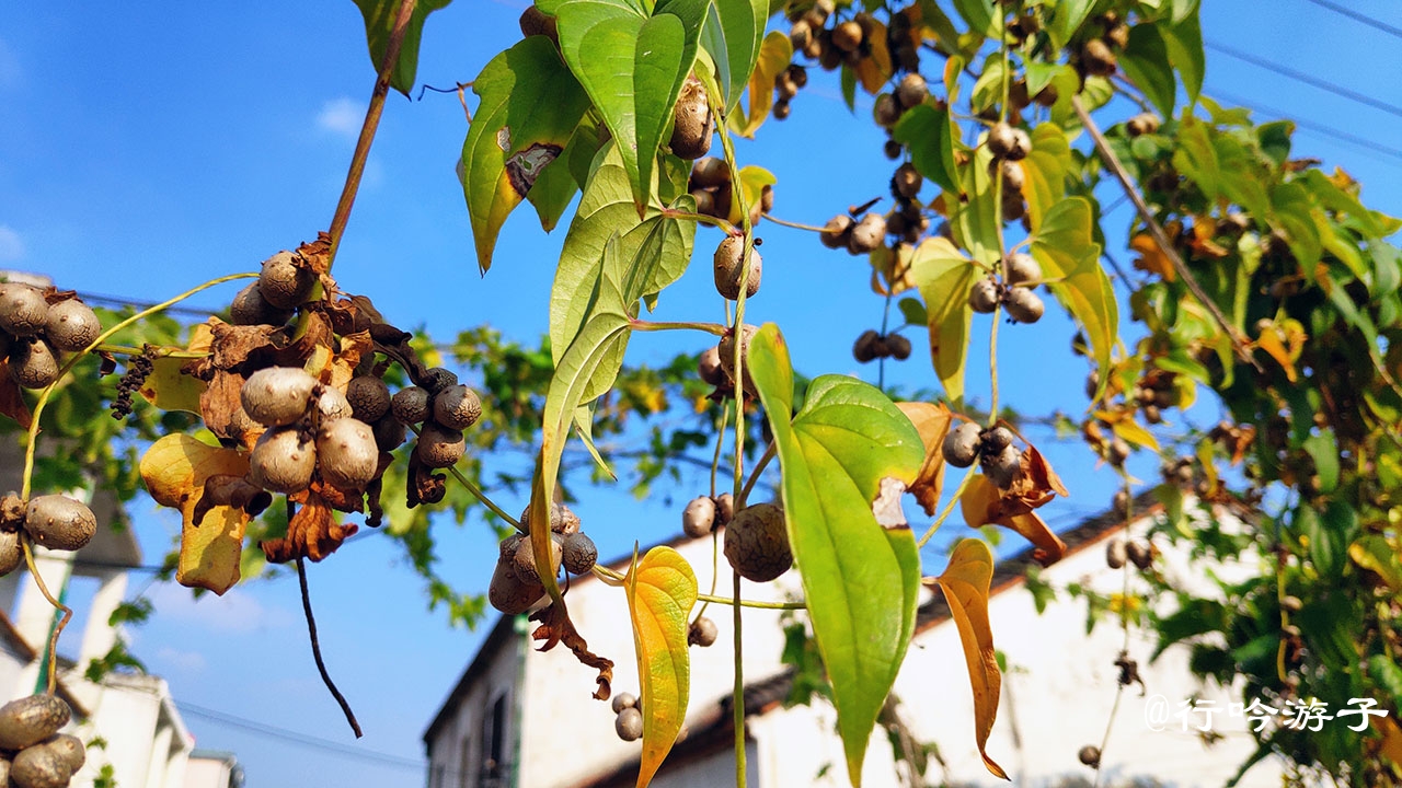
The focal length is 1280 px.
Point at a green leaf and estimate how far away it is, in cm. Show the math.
Position in the image: (846, 530)
Edge pixels: (770, 324), (859, 783)
Size in the image = sqrt((859 - 770)**2 + (783 - 324)**2) = 468 px
True size ~ 8.4 cm
Depth = focal length * true size / size in the image = 1280 * 8.4 / 468 = 23.0 cm
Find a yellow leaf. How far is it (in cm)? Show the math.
Position in the image: (975, 634)
Edge pixels: (966, 539), (995, 774)
Size in the image = sqrt((995 - 966)**2 + (774 - 539)**2) = 237 px
True size ~ 5.5 cm
Depth = focal length * true size / size in the image = 1280 * 5.5 / 237 = 29.7 cm
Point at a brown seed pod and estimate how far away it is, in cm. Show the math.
Position in the image: (691, 123)
Edge pixels: (689, 160), (694, 74)
Size in the image = sqrt((694 - 689)**2 + (160 - 74)**2) = 86 px
True size ~ 1.9 cm
Depth = focal length * true size / size in the image = 1280 * 1.9 / 86 = 28.3 cm
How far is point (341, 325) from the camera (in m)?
0.269
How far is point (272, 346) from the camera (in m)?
0.265
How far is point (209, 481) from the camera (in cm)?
28.8
